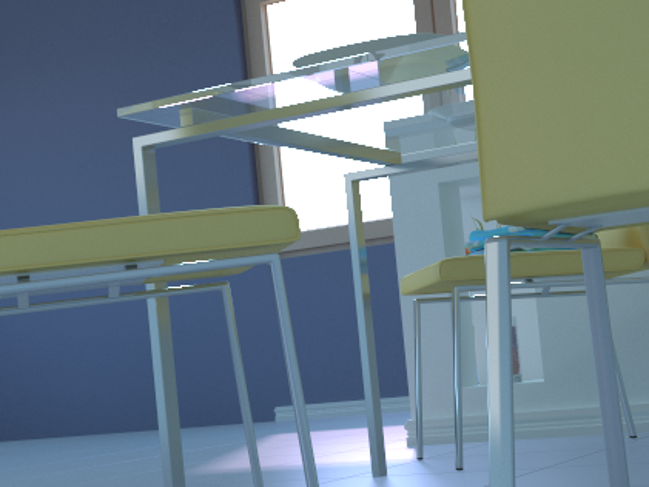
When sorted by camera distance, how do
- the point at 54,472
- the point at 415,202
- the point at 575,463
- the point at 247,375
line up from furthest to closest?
the point at 247,375
the point at 54,472
the point at 415,202
the point at 575,463

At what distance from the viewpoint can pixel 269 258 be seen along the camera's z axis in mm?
1450

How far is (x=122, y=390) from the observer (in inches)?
254

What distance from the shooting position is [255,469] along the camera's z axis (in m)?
1.78

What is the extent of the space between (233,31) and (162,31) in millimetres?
392

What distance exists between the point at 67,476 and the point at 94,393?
10.6 ft

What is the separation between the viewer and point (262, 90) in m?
1.83

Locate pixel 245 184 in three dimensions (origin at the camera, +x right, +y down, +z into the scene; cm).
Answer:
(-35, -26, 615)

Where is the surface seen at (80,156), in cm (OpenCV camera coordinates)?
(-117, -42, 661)

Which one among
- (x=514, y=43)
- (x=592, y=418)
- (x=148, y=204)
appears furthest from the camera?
(x=592, y=418)

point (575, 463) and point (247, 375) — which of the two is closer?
point (575, 463)

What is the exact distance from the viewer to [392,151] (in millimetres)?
2445

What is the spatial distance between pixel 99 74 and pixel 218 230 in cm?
528

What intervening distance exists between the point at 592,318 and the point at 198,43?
4812 mm

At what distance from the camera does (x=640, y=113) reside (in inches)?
49.6

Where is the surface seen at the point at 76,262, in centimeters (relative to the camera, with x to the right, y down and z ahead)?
(-26, 2, 141)

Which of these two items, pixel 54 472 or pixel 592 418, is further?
pixel 54 472

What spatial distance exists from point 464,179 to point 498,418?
200 cm

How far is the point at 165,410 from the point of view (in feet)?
6.25

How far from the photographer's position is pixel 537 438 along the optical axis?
10.2 ft

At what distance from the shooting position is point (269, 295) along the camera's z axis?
6.07 m

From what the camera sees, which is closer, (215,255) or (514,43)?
(514,43)

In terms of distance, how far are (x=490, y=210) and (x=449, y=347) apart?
1932 mm
